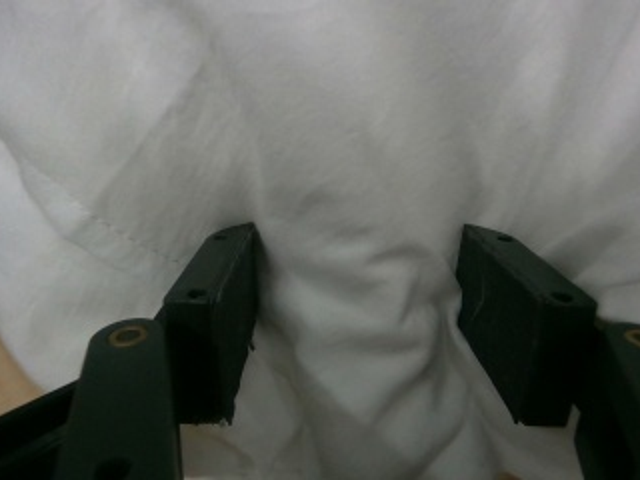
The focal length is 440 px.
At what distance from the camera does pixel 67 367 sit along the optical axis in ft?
0.42

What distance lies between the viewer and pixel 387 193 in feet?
0.33

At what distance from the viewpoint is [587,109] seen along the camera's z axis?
3.70 inches

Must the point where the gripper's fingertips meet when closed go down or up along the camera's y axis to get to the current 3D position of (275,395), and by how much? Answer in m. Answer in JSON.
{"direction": "down", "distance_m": 0.032}

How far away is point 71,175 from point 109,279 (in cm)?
3.5

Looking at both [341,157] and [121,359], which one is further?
[341,157]

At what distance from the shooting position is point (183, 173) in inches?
4.66

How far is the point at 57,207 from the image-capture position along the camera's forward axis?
13.3cm

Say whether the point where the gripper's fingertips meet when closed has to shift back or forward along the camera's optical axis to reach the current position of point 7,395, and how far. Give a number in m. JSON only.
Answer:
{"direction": "forward", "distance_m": 0.028}

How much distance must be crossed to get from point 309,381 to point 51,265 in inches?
3.56

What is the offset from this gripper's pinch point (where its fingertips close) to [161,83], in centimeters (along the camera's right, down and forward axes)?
(-5.0, -4.9, 0.5)

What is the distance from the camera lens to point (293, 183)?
0.11 m

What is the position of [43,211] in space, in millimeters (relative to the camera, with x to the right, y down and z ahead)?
(-89, -9, 137)

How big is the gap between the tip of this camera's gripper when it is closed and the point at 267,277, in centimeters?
2.2

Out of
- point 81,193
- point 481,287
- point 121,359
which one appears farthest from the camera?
point 81,193

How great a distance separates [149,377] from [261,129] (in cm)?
6.7

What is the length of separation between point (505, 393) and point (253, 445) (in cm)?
5.6

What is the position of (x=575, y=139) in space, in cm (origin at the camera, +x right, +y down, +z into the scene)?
(5.5, -2.2, 9.4)

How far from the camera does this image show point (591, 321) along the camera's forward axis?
71 mm

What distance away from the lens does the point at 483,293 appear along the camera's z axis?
0.296 feet

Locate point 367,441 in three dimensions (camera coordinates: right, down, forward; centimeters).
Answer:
(1.0, 4.5, 9.6)

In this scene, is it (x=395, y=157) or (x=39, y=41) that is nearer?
(x=395, y=157)

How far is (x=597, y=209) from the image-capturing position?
0.09m

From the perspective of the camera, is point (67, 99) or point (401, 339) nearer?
point (401, 339)

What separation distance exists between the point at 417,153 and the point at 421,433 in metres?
0.06

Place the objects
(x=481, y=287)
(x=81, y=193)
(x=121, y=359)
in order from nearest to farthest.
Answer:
(x=121, y=359) < (x=481, y=287) < (x=81, y=193)

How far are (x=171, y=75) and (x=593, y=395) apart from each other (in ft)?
0.39
